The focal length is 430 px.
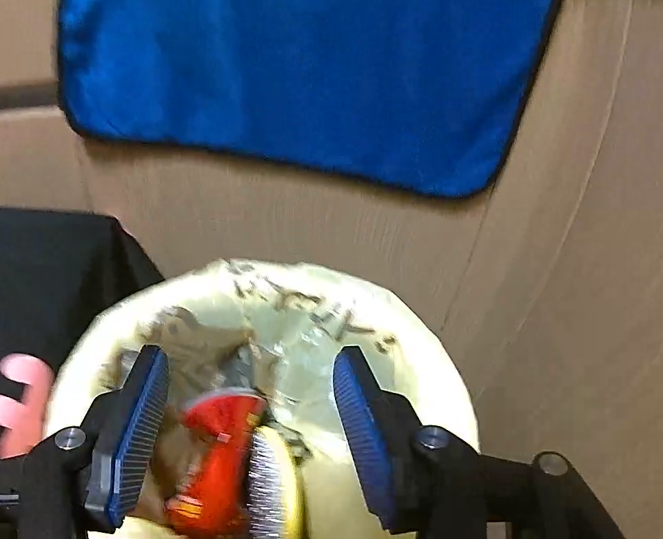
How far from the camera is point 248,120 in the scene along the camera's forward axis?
0.982 ft

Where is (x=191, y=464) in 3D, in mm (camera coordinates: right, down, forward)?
(-80, 120, 228)

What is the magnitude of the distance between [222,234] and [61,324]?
165 millimetres

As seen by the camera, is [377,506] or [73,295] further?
[73,295]

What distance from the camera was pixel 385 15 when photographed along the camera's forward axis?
0.255 m

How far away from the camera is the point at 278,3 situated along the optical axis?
24.5 centimetres

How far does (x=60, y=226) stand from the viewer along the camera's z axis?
0.312 m

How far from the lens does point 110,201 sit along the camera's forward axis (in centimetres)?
34.0

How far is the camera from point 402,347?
0.852 ft

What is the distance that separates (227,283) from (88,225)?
0.494ft

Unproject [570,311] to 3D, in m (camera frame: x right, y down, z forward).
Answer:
(0.196, 0.036, 0.305)

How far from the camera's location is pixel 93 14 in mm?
231

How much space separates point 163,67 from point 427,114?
0.656 ft

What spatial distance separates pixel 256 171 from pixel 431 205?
152 millimetres

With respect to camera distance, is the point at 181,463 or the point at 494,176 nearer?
the point at 181,463

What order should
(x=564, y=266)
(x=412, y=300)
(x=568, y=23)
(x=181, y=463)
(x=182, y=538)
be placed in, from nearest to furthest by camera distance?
(x=182, y=538) → (x=181, y=463) → (x=568, y=23) → (x=564, y=266) → (x=412, y=300)

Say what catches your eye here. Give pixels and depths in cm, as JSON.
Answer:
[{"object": "red wrapper", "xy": [216, 469], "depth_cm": 21.7}]

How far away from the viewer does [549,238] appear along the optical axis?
1.112ft
